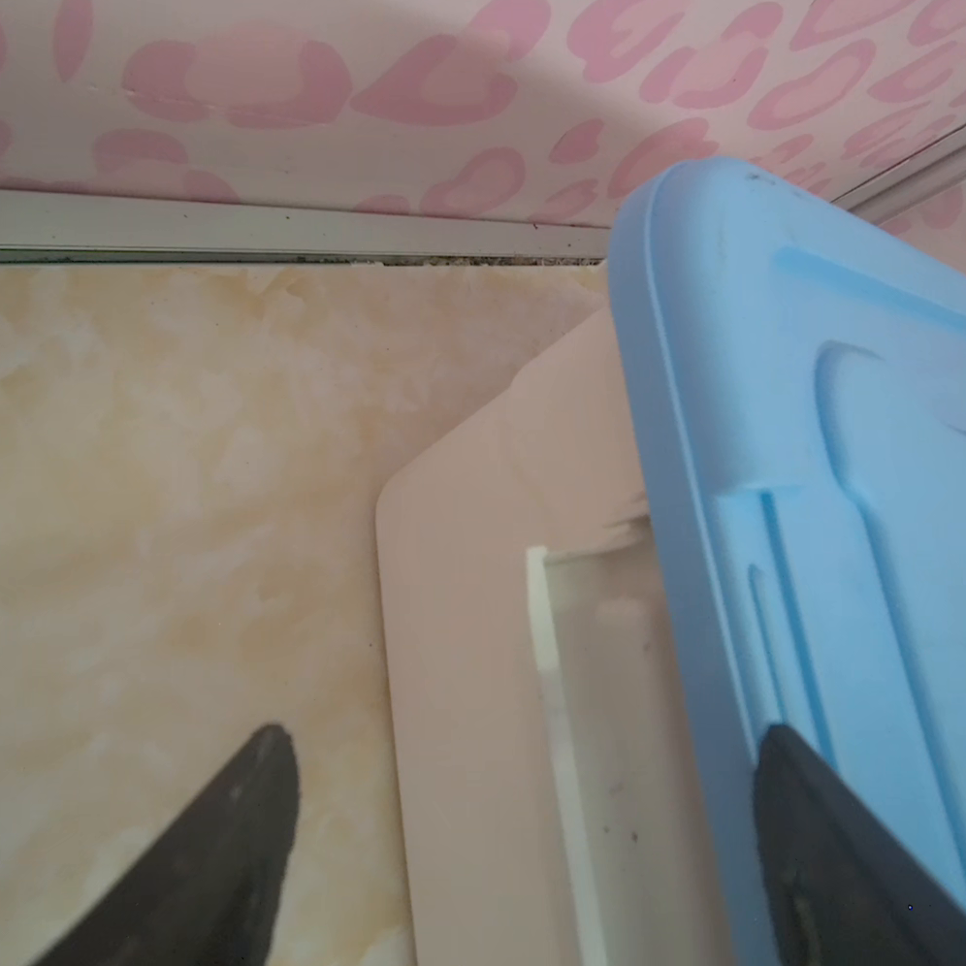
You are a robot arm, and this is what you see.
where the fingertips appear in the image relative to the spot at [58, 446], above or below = Below.
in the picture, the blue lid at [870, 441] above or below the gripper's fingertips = Above.
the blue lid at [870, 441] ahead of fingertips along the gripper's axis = 6.3 centimetres.
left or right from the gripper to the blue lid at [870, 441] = Right.
